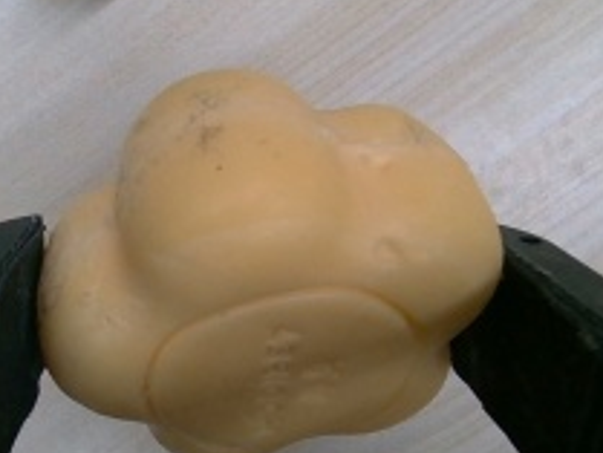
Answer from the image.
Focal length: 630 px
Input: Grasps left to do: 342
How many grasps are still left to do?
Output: 342 grasps
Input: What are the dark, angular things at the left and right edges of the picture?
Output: The gripper's jaws
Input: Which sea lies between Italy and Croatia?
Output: The Adriatic Sea
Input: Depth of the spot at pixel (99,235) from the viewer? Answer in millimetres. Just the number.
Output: 81
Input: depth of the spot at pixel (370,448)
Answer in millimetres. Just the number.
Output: 169
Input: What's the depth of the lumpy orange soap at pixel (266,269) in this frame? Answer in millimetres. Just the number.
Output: 73
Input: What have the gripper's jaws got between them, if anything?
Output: A lumpy yellow-orange object
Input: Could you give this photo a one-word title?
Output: Lumpy
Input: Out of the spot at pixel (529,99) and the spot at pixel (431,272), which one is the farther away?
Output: spot at pixel (529,99)
